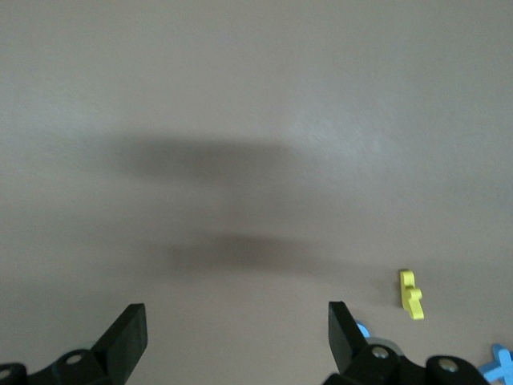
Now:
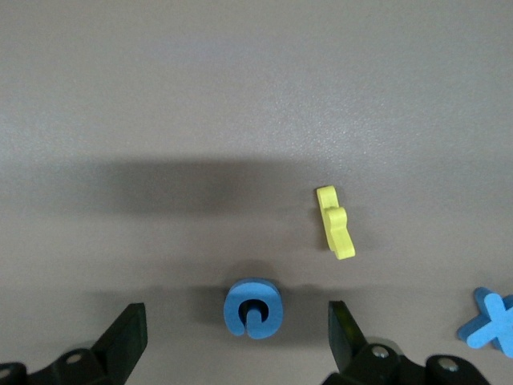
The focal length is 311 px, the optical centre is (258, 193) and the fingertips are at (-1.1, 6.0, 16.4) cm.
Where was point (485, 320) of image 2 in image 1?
[497, 365]
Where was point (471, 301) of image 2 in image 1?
[489, 351]
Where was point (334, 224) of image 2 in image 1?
[412, 298]
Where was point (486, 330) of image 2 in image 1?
[497, 371]
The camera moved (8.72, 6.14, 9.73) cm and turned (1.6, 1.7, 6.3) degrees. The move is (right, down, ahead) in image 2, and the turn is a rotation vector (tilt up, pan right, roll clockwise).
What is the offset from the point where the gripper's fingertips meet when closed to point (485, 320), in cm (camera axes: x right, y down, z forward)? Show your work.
In image 1: (497, 365)
Lens distortion: small
With the camera's turn undone = (497, 365) rotated by (-1.6, -1.7, -6.3) degrees = (504, 346)
Shift in y = 346 - 320 = 26 px
Pixels from centre = 346 - 193 = 153 px
Depth = (focal length * move down - pixels from centre * move ahead) / shift = (311 * 6.14 - 153 * 9.73) / 26 = (1909.54 - 1488.69) / 26 = 420.85 / 26 = 16.2 cm
Right of the camera ≈ 12.0 cm
Down from the camera ≈ 6.7 cm
From the fingertips = (right, down, depth) - fingertips = (12.0, 6.7, 16.2) - (-1.1, 6.0, 16.4) = (13.1, 0.7, -0.2) cm
Is that point where the fingertips would close? no
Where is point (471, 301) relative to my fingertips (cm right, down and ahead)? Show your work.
In image 1: (489, 351)
Lens distortion: small
With the camera's turn undone = (489, 351) rotated by (-1.6, -1.7, -6.3) degrees = (494, 333)
Shift in y = 333 - 301 = 32 px
Pixels from centre = 333 - 193 = 140 px
Depth = (focal length * move down - pixels from centre * move ahead) / shift = (311 * 6.14 - 140 * 9.73) / 32 = (1909.54 - 1362.2) / 32 = 547.34 / 32 = 17.1 cm
Right of the camera ≈ 11.9 cm
Down from the camera ≈ 6.1 cm
From the fingertips = (right, down, depth) - fingertips = (11.9, 6.1, 17.1) - (-1.1, 6.0, 16.4) = (13.0, 0.1, 0.7) cm
Is that point where the fingertips would close? no
